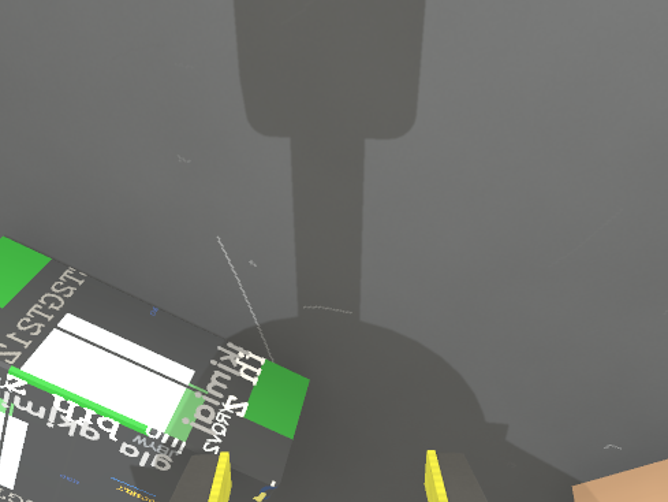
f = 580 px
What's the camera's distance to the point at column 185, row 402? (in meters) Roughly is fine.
0.15 meters
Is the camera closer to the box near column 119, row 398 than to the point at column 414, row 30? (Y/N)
N
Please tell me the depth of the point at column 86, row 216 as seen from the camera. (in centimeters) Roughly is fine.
15 centimeters
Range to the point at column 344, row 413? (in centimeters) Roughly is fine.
17 centimeters
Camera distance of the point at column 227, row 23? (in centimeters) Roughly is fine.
11 centimeters
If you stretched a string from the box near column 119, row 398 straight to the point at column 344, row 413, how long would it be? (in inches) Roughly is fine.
3 inches
